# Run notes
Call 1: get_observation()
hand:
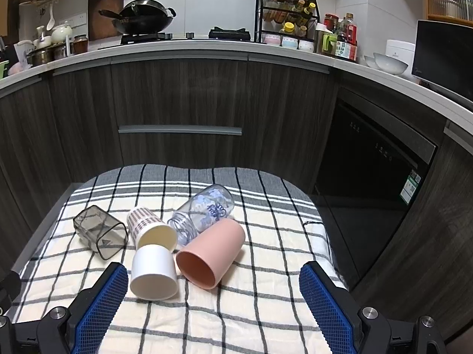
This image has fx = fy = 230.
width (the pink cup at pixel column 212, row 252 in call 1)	65mm.
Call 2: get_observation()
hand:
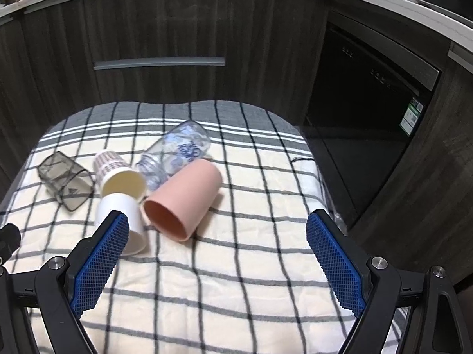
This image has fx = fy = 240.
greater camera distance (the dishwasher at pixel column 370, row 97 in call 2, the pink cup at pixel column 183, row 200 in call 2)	The dishwasher.
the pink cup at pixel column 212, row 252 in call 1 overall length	121mm.
